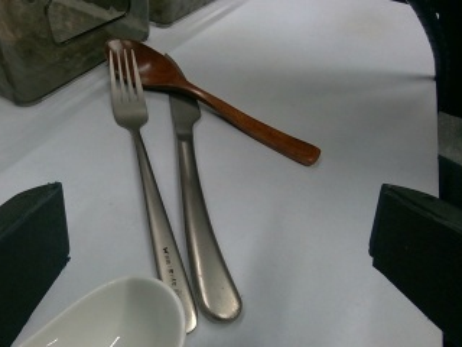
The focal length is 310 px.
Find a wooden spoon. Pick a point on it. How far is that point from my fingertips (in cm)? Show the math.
Where the fingertips would meet: at (217, 194), depth ≈ 11.4 cm
Wooden spoon: at (231, 112), depth ≈ 22.4 cm
Forward = object depth - fingertip depth = 22.4 - 11.4 = 11.0 cm
Right of the fingertips ≈ 2.0 cm
Down from the fingertips ≈ -5.1 cm
Distance = √(forward² + right² + down²) = √(11.0² + 2.0² + (-5.1)²) = 12.3 cm
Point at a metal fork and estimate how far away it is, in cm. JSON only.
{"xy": [147, 188], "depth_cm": 17.4}
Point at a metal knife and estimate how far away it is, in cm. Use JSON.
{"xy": [195, 217], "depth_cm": 16.4}
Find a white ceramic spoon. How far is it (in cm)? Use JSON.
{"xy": [116, 318], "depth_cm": 12.2}
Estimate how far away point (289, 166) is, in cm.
20.3
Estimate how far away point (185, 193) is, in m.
0.174
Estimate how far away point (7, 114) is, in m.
0.210
